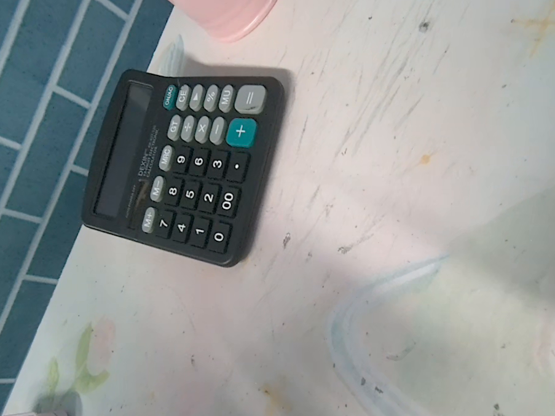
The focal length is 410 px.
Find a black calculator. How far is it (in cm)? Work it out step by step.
Pixel: (187, 133)
Opposite edges: (159, 247), (202, 76)
Span in the image = sqrt((202 - 159)^2 + (247 - 76)^2) = 176 px
Real span ≈ 11.8 cm
Depth = focal length * real span / span in the image = 410 * 11.8 / 176 = 27.5 cm
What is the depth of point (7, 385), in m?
0.487
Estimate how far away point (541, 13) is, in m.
0.192
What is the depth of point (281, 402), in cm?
23.1
